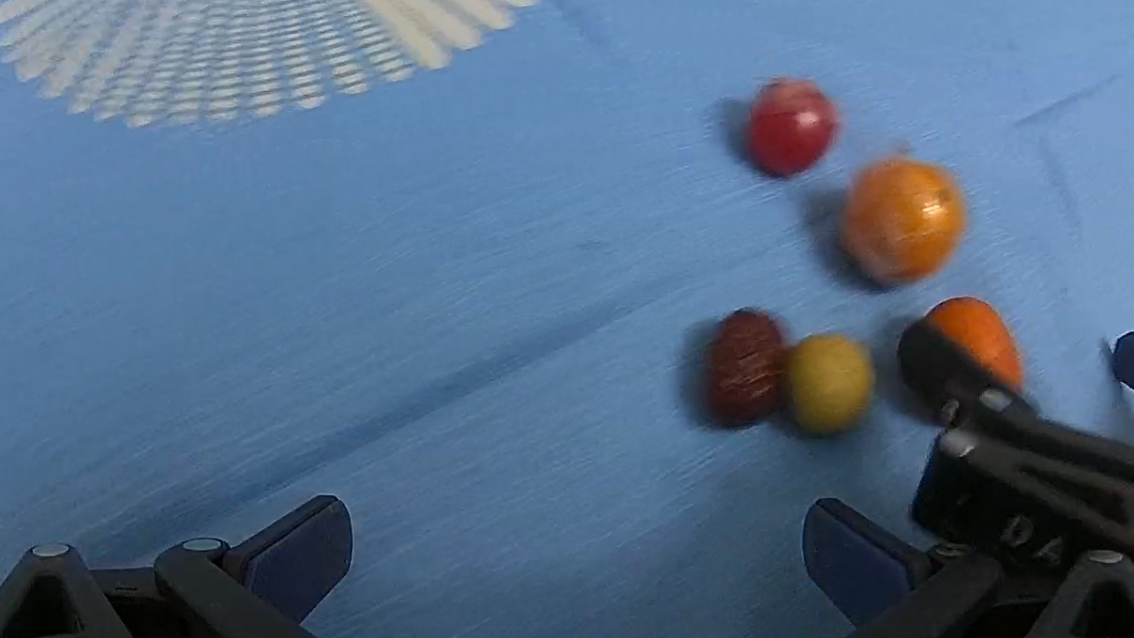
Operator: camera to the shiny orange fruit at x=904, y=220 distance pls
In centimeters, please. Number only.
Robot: 18.7
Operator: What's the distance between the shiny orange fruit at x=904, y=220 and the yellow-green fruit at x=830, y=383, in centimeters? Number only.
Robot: 5.8
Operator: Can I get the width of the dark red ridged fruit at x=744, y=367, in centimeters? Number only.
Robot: 2.2
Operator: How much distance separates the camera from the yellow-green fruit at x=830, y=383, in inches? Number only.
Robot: 6.7
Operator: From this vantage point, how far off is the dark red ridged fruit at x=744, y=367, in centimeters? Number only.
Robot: 17.8
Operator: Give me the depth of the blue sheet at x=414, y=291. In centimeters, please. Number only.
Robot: 18.4
